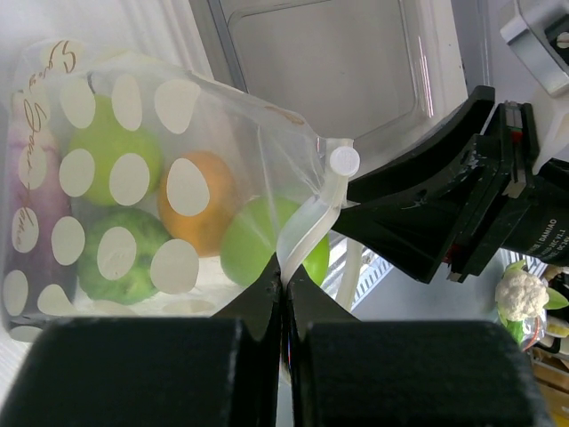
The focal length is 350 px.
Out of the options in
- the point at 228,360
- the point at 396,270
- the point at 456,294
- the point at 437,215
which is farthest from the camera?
the point at 456,294

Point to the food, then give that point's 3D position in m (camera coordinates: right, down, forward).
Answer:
(124, 258), at (-0.112, 0.032, 0.241)

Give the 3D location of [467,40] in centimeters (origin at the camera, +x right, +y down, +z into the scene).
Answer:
(32.0, -30.1, 60.4)

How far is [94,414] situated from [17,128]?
1.017 ft

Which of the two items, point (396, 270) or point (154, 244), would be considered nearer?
point (154, 244)

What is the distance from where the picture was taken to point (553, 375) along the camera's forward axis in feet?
10.967

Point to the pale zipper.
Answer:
(306, 222)

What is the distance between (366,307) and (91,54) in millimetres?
467

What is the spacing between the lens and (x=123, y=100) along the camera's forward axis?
0.809ft

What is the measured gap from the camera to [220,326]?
0.034 metres

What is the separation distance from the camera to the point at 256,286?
0.102 meters

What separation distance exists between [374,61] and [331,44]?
0.270 ft

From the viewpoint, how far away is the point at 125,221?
244 millimetres

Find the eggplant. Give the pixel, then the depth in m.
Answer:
(31, 213), 0.267 m

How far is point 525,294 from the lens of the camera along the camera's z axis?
744 millimetres

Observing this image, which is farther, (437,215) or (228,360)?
(437,215)

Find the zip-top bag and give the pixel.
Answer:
(222, 132)

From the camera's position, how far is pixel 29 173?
0.265 metres

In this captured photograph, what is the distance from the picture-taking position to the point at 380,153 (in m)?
0.506

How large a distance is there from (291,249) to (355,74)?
39.8 cm

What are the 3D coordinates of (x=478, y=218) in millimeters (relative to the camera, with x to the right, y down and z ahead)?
(108, 4, 191)
